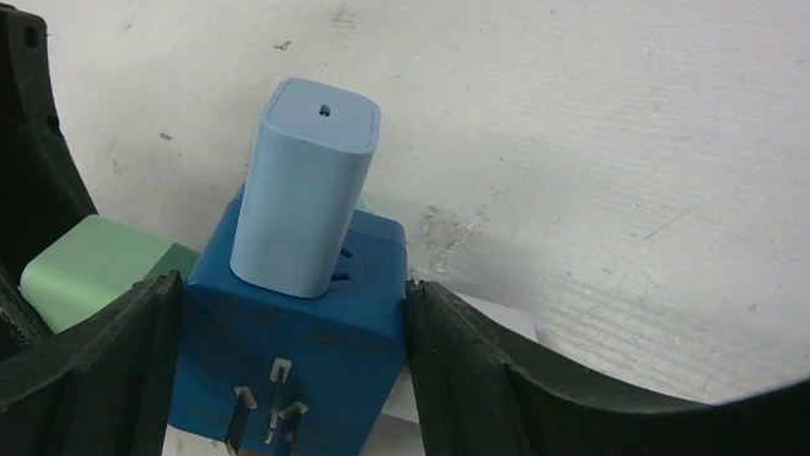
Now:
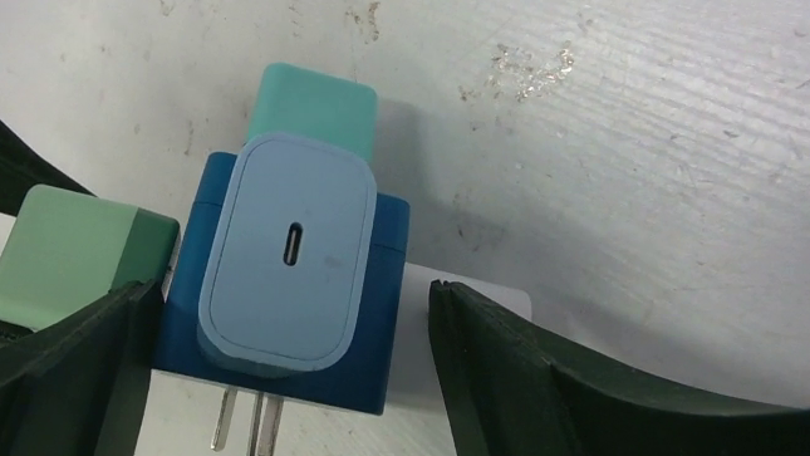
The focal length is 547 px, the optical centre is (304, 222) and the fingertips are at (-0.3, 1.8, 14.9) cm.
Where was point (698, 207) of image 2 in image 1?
[595, 326]
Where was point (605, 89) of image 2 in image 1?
[514, 240]
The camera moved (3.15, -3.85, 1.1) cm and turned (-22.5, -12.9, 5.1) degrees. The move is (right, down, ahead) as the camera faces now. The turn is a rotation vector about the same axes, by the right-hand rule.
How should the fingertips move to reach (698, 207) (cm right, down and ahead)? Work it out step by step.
Match in image 1: (595, 326)
Lens distortion: small
Corrected for the turn = (595, 326) rotated by (22.5, 12.9, -5.1) degrees = (784, 69)
Parallax in y = 69 - 207 = -138 px
Pixels from centre = 69 - 222 = -153 px
Depth = (focal length * move down - pixels from centre * move ahead) / parallax = (547 * (-3.85) - (-153) * 1.1) / (-138) = (-2105.95 - (-168.3)) / (-138) = -1937.65 / (-138) = 14.0 cm
Right of the camera = (x - centre x) * depth / focal length = (698 - 304) * 14.0 / 547 = 10.1 cm
Down from the camera = (y - centre y) * depth / focal length = (207 - 222) * 14.0 / 547 = -0.4 cm
From the fingertips = (right, down, depth) - fingertips = (10.1, -0.4, 14.0) - (-0.3, 1.8, 14.9) = (10.4, -2.2, -0.9) cm
Between the fingers? no
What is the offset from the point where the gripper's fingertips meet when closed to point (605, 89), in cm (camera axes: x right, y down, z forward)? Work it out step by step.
Match in image 1: (514, 240)
Lens distortion: small
Corrected for the turn = (514, 240) rotated by (22.5, 12.9, -5.1) degrees = (688, -28)
Parallax in y = -28 - 89 = -117 px
Pixels from centre = -28 - 222 = -250 px
Depth = (focal length * move down - pixels from centre * move ahead) / parallax = (547 * (-3.85) - (-250) * 1.1) / (-117) = (-2105.95 - (-275)) / (-117) = -1830.95 / (-117) = 15.6 cm
Right of the camera = (x - centre x) * depth / focal length = (605 - 304) * 15.6 / 547 = 8.6 cm
Down from the camera = (y - centre y) * depth / focal length = (89 - 222) * 15.6 / 547 = -3.8 cm
From the fingertips = (right, down, depth) - fingertips = (8.6, -3.8, 15.6) - (-0.3, 1.8, 14.9) = (8.9, -5.6, 0.7) cm
Between the fingers? no
